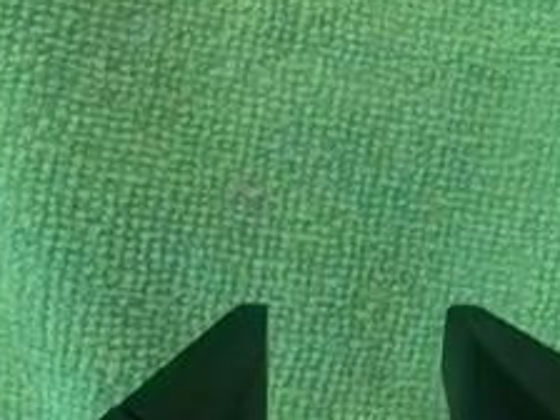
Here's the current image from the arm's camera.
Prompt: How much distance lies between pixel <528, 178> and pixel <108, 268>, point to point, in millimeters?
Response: 72

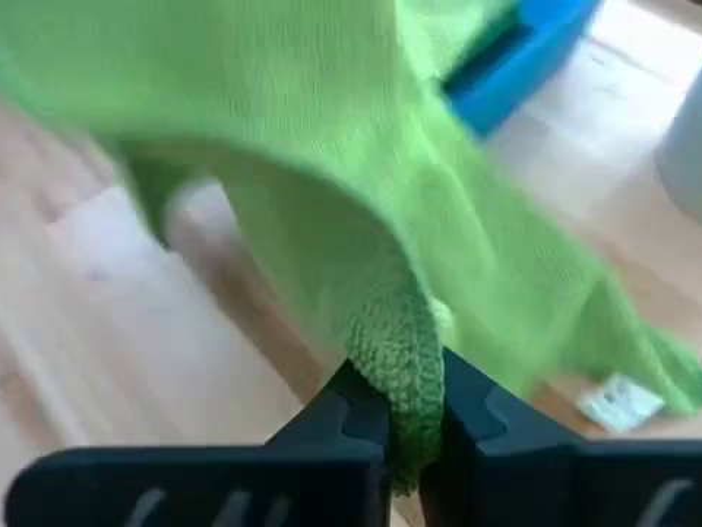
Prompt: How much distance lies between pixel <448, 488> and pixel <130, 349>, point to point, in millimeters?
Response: 202

